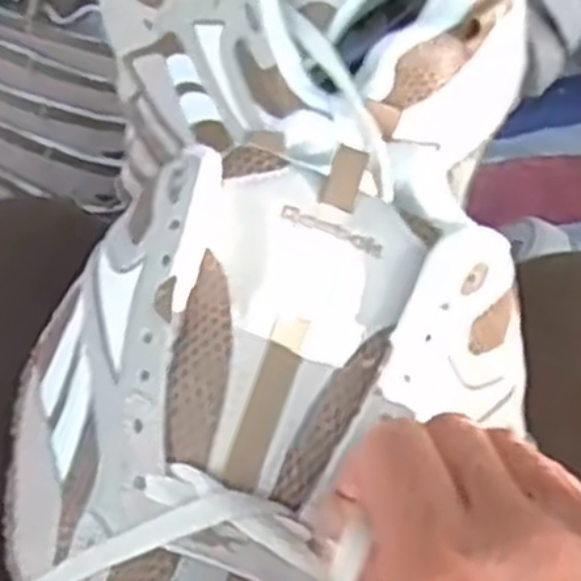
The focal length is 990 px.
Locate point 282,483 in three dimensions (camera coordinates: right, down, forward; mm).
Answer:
(-3, 56, 302)

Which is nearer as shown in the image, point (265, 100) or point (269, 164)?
point (269, 164)

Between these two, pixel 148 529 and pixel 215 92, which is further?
pixel 215 92

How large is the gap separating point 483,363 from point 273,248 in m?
0.079

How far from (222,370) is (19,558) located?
0.300 feet

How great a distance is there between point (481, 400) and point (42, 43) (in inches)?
20.36

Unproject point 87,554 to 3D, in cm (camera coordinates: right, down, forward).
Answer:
(-6.2, 7.9, 30.7)

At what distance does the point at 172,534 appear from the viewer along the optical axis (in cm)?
29.3

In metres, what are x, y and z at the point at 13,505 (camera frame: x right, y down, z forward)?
(-0.092, 0.071, 0.332)

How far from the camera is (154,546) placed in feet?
0.966

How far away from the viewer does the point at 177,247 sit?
1.026ft

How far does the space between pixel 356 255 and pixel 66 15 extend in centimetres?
49.0

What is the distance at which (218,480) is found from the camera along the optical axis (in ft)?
0.985

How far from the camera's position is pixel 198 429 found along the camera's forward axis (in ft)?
0.993

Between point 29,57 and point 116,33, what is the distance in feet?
0.773

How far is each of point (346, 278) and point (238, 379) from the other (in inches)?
1.81

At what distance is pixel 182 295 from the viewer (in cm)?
30.9

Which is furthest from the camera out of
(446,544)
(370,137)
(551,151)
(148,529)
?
(551,151)

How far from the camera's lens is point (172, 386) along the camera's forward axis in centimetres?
30.4

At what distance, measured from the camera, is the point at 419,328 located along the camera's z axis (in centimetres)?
31.0

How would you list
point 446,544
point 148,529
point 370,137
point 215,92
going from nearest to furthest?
point 446,544 < point 148,529 < point 370,137 < point 215,92

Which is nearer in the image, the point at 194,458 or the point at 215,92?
the point at 194,458

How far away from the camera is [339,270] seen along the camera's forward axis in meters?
0.313
